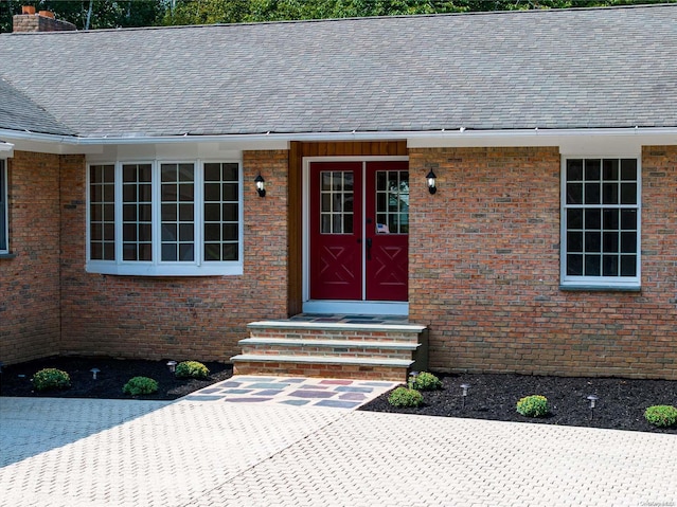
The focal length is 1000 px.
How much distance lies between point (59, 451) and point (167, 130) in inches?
237

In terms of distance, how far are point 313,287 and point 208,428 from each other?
5125mm

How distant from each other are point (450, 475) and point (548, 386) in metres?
4.37

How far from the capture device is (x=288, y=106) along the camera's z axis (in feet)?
46.7

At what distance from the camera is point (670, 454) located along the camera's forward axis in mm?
8986

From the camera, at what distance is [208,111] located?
14421mm

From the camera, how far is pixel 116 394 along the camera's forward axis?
1198cm

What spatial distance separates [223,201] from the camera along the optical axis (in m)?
14.2

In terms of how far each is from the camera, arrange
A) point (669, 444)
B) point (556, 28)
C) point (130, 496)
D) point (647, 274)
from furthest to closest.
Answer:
point (556, 28) > point (647, 274) > point (669, 444) > point (130, 496)

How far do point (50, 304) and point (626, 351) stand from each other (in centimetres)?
811

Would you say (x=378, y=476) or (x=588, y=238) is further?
(x=588, y=238)

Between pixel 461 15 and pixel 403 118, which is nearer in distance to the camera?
pixel 403 118

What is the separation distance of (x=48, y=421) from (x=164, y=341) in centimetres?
404

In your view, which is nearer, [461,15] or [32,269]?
[32,269]

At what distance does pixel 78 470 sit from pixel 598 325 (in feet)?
23.5

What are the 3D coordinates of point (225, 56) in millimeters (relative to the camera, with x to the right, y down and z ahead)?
(-1880, -3267, 16608)

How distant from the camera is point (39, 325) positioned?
1440cm

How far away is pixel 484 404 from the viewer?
36.9ft

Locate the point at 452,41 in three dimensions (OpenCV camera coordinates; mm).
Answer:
(1827, -3383, 15993)

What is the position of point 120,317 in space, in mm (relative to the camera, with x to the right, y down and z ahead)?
(-3171, 924, 14553)

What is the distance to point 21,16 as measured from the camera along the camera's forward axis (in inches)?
788

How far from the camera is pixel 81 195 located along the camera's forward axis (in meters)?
14.7

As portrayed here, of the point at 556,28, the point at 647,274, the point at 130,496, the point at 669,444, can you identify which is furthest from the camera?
the point at 556,28
